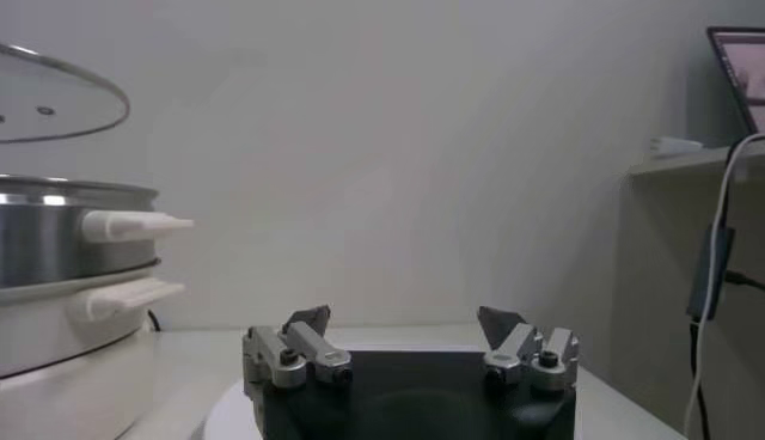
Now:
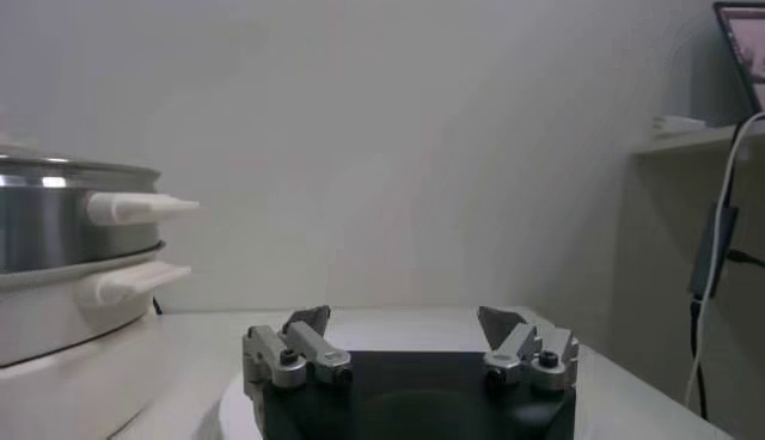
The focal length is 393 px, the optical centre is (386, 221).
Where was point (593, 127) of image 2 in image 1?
[590, 147]
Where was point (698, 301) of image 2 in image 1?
[696, 324]
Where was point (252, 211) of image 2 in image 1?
[251, 227]
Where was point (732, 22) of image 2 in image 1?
[726, 46]
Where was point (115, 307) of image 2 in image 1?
[107, 323]
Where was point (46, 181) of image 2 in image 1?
[46, 199]
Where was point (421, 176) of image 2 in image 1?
[418, 194]
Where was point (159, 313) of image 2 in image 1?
[154, 330]
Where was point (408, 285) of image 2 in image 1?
[404, 302]
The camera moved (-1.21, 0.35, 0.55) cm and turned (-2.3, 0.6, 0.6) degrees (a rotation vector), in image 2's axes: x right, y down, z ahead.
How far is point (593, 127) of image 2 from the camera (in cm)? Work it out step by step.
Match in image 1: (590, 147)
Lens distortion: small
Corrected for the turn = (590, 147) rotated by (2.3, -0.6, -0.6) degrees = (586, 129)
Shift in x = 586 − 593 = -7 px, too small to triangulate
Depth by eye ≈ 73.1 cm
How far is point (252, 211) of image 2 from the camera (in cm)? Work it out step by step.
Match in image 1: (251, 227)
Lens distortion: small
Corrected for the turn = (251, 227) rotated by (2.3, -0.6, -0.6) degrees = (246, 213)
Shift in x = 246 − 252 = -6 px, too small to triangulate
Depth by eye ≈ 66.6 cm
